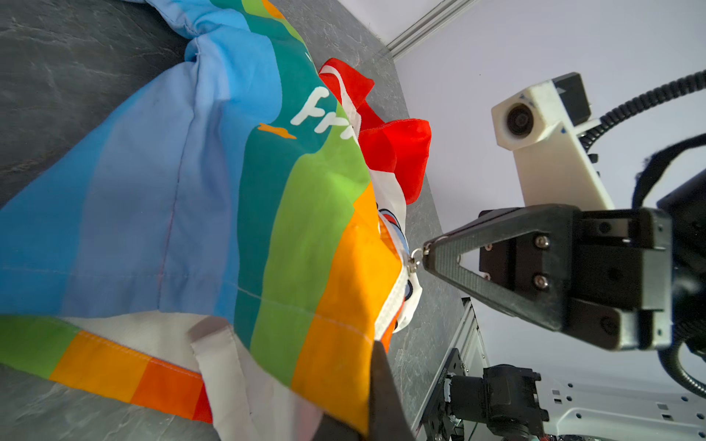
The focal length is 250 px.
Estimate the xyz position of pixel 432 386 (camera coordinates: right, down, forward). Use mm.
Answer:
(129, 270, 425)

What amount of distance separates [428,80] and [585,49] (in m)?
0.339

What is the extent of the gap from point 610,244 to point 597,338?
1.82 inches

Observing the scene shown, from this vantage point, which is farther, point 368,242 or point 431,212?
point 431,212

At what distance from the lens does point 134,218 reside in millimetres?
147

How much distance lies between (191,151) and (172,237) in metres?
0.055

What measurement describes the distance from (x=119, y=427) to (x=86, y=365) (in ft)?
0.123

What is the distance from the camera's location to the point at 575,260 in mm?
140

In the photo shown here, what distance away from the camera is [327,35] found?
17.09 inches

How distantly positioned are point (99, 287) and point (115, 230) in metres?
0.030

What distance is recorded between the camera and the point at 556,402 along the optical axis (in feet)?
1.126

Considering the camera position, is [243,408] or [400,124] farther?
[400,124]

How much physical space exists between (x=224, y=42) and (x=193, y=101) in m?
0.048

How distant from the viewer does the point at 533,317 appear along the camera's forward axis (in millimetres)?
137

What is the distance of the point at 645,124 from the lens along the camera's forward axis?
50.3 cm

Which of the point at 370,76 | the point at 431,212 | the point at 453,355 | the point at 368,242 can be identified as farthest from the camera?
the point at 431,212

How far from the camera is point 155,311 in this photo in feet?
0.527

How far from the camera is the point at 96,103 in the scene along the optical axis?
16.4 cm

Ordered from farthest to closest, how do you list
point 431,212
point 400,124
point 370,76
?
point 431,212
point 370,76
point 400,124

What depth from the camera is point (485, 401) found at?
398 millimetres

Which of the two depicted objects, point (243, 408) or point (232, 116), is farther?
point (243, 408)

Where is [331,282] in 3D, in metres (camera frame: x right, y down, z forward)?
(-0.009, 0.021, 0.085)

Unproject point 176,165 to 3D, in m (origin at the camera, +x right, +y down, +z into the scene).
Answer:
(-0.119, -0.032, 0.162)
